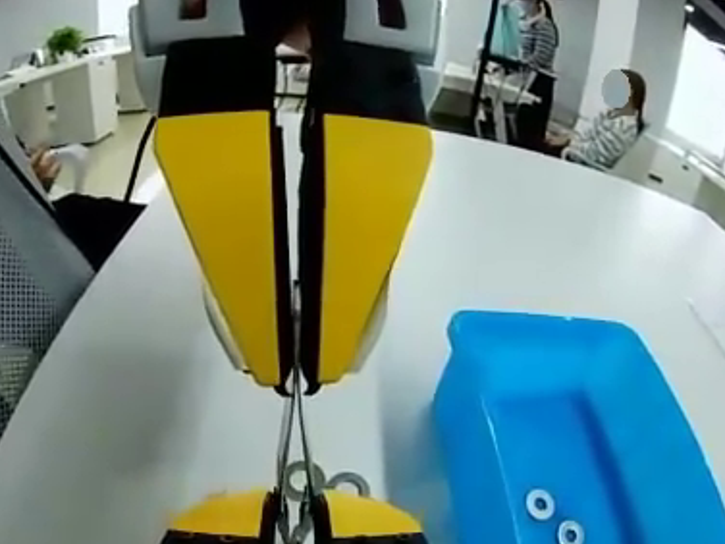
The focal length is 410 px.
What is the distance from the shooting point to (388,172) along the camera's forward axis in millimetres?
69

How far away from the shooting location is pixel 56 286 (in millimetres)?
214

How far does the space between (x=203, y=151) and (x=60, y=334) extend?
20.6 cm

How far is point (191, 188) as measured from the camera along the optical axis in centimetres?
6.0

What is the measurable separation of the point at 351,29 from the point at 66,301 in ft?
0.82

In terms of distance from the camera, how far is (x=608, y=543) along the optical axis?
138 millimetres

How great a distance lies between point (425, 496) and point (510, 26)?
6.349 feet

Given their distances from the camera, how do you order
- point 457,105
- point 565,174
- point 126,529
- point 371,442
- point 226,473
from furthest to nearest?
point 457,105 → point 565,174 → point 371,442 → point 226,473 → point 126,529

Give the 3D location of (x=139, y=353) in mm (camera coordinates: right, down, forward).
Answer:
(-120, 43, 194)

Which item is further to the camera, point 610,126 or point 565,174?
point 610,126

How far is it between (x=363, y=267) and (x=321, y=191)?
0.01m

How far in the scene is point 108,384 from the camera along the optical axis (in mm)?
172

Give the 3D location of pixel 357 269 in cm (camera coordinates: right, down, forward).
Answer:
(-0.1, 0.0, 6.5)

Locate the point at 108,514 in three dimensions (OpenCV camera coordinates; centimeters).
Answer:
(-10.0, 9.7, 11.9)

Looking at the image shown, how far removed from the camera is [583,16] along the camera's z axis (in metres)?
3.22

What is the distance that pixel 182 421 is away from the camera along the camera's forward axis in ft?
0.54

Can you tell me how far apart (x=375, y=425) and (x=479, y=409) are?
0.06 m

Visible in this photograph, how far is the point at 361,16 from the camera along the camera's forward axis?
81 mm

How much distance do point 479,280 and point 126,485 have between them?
27.0 cm

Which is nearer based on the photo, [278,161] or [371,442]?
[278,161]

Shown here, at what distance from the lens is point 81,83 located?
234.6cm

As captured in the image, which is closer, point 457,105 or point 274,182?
point 274,182

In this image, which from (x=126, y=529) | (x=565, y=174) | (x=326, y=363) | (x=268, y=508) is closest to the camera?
(x=326, y=363)
